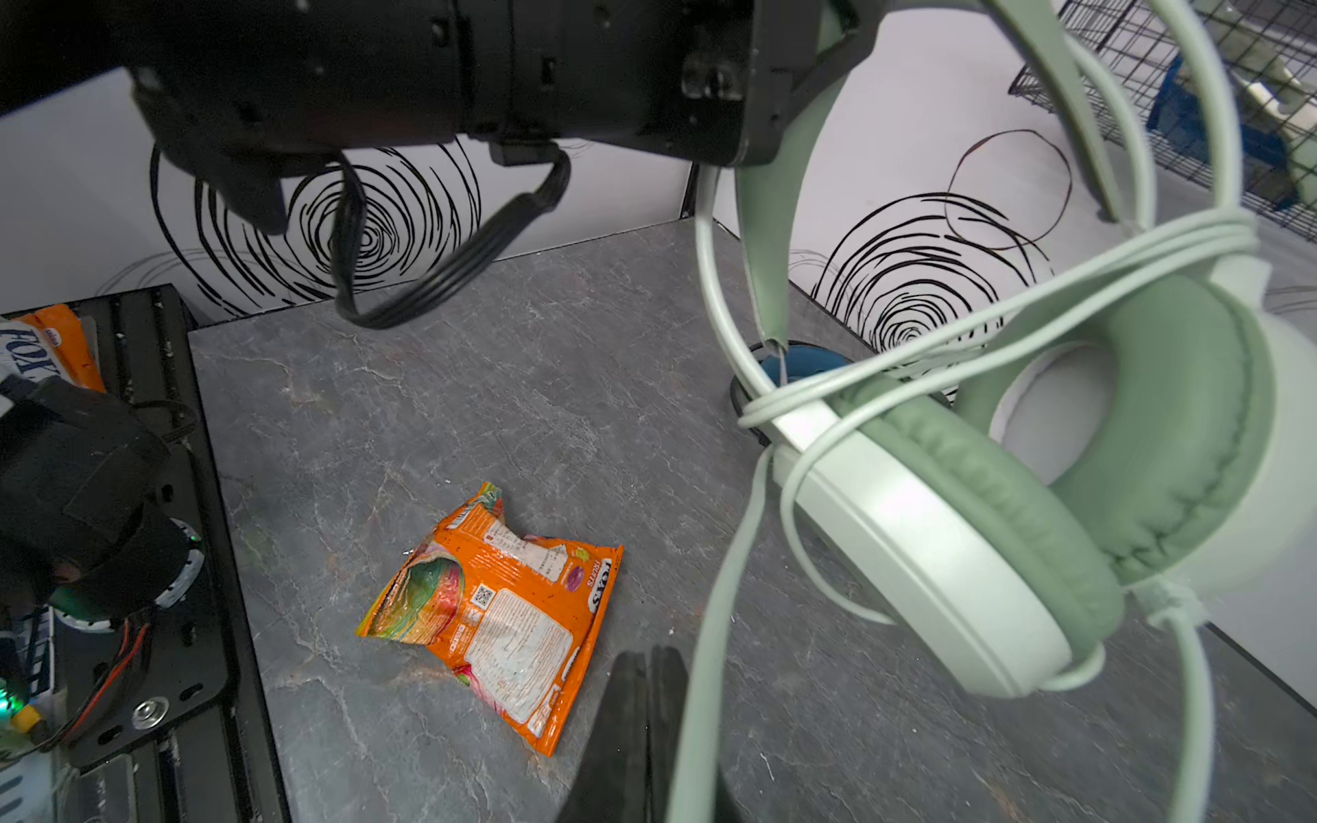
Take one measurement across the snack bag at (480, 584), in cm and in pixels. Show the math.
Physical size ≈ 13.9 cm
Opposite edges: (419, 545), (590, 655)
Size in the image = √((590 − 419)² + (655 − 545)²) = 203 px
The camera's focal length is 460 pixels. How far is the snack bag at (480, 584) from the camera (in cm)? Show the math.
Distance from the camera = focal length × physical size ÷ size in the image = 460 × 13.9 ÷ 203 = 31.5 cm
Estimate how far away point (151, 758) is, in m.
0.260
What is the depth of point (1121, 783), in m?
0.350
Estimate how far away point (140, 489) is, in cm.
25.2
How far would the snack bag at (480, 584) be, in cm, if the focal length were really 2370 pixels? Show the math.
Distance from the camera = focal length × physical size ÷ size in the image = 2370 × 13.9 ÷ 203 = 162.3 cm
